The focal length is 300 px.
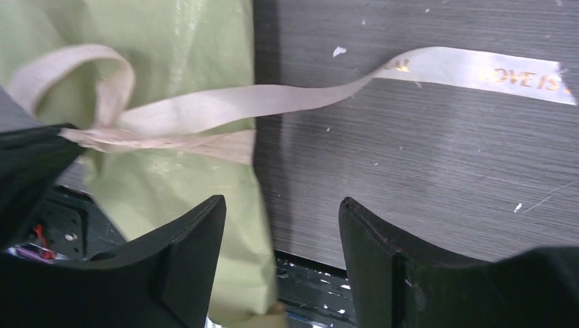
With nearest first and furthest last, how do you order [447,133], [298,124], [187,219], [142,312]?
[142,312] < [187,219] < [447,133] < [298,124]

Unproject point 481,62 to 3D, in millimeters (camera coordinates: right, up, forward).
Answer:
(141, 76, 211)

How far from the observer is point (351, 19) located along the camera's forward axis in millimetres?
227

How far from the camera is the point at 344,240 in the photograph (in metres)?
0.138

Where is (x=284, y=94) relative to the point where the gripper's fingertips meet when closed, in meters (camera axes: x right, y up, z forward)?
(0.002, 0.073, 0.072)

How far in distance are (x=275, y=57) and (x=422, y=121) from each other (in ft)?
0.429

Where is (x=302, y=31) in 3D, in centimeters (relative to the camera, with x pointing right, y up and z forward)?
(1.4, 11.1, 23.9)

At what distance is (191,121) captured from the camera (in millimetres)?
206

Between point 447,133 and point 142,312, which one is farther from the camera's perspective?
point 447,133

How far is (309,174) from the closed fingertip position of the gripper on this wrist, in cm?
12.1

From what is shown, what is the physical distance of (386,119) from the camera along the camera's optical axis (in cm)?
23.8

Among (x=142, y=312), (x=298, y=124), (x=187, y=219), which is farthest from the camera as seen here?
(x=298, y=124)

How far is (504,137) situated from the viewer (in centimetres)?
21.7

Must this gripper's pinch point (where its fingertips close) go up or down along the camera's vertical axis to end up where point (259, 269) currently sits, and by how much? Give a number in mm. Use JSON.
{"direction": "down", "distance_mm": 72}

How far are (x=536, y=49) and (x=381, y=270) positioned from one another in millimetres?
214

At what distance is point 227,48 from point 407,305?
22.8 cm

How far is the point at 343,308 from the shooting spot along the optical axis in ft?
0.949

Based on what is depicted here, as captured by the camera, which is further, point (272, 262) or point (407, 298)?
point (272, 262)

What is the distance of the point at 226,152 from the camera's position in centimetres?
23.7

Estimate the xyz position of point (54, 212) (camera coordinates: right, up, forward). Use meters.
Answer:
(-0.287, -0.055, 0.363)

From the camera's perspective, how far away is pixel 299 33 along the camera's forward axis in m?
0.241

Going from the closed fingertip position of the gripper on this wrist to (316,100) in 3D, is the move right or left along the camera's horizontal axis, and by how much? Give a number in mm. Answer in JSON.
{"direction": "right", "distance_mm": 27}

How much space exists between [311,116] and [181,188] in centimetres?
14.2

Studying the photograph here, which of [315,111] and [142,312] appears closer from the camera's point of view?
[142,312]

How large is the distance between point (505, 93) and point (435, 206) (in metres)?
0.097

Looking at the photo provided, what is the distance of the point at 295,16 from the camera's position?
23.8cm
